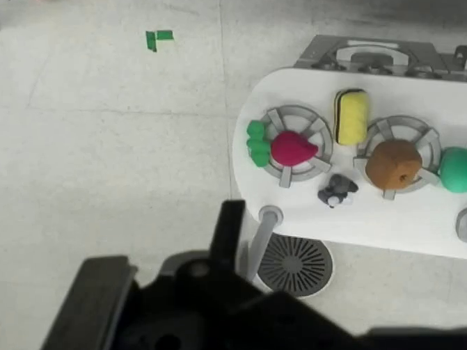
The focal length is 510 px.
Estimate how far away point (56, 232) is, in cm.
160.8
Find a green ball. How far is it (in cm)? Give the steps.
Position in the image: (461, 170)
Edges: (454, 193), (465, 148)
Size in pixels = √((465 - 454)² + (193 - 148)²) = 46 px
Real size ≈ 7.3 cm
Distance from the camera = focal length × real size / size in pixels = 510 × 7.3 / 46 = 80.9 cm
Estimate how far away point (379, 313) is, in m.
1.55
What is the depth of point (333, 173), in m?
0.86
